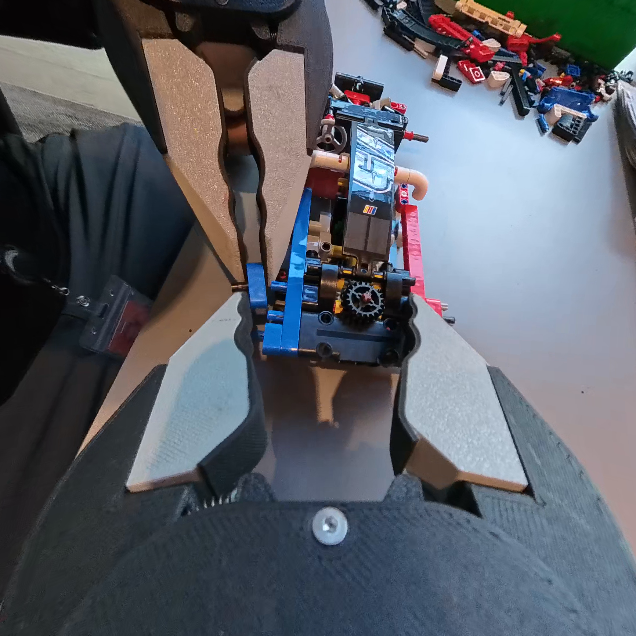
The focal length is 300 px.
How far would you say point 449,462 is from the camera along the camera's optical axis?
62 mm

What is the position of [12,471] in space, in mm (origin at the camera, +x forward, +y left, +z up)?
(224, 224, -114)

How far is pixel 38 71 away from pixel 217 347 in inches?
69.90

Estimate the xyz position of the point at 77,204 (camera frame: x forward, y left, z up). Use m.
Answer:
(0.311, 0.243, 0.114)

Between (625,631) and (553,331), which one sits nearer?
(625,631)

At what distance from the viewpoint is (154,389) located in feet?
0.270

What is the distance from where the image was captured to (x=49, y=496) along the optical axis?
22.5 centimetres

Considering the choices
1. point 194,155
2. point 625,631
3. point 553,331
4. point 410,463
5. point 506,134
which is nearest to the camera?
point 625,631

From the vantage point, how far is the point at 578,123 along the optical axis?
314 mm

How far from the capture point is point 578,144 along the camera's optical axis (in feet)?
1.028

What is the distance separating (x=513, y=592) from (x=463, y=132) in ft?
1.168

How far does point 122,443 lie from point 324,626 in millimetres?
55

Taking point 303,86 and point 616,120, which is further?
point 616,120

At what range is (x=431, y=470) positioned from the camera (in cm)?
6.5

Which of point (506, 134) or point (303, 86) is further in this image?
point (506, 134)

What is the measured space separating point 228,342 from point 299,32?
0.446 ft

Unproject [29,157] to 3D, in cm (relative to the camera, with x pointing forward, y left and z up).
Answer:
(31.5, 29.3, 16.3)

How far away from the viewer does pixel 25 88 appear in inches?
44.91

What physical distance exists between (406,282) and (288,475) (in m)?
0.118

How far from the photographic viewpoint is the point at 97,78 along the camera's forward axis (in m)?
1.219

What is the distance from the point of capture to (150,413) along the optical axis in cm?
7.5

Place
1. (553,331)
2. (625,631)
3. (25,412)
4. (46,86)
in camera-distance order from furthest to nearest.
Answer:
(46,86)
(25,412)
(553,331)
(625,631)

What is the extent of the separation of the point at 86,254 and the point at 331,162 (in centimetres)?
27.6
